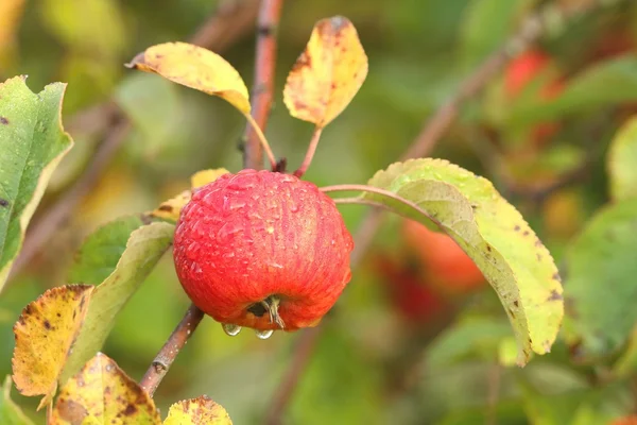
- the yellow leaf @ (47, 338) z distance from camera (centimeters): 40.3
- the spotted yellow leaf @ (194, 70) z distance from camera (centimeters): 44.1
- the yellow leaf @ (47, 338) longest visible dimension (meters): 0.037
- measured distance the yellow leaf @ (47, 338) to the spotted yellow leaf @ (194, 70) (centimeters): 10.3
